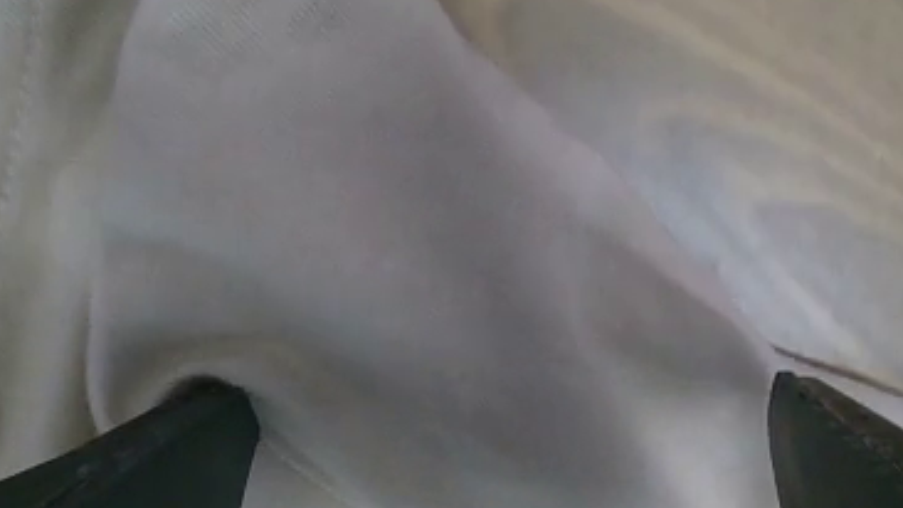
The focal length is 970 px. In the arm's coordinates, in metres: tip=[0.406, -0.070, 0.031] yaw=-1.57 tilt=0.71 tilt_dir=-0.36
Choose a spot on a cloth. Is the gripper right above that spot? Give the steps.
Cloth: pixel (169, 131)
Spot straight below the gripper: (496, 383)
Error right in the picture ≈ -0.046 m
Error up in the picture ≈ 0.041 m
Picture right, in the arm's axes = (cos(yaw), sin(yaw)) = (cos(-1.57), sin(-1.57)) = (0.001, -1.000)
Picture up, in the arm's axes = (-sin(yaw), cos(yaw)) = (1.000, 0.001)
Move = error right * picture right + error up * picture up = -0.046 * (0.001, -1.000) + 0.041 * (1.000, 0.001) = (0.041, 0.046) m
New position = tip + move = (0.406, -0.070) + (0.041, 0.046) = (0.447, -0.024) m
Distance to move = sqrt(0.041^2 + 0.046^2) = 0.062 m
Lined up (within 0.02 m)? 0.062 >= 0.02, so no
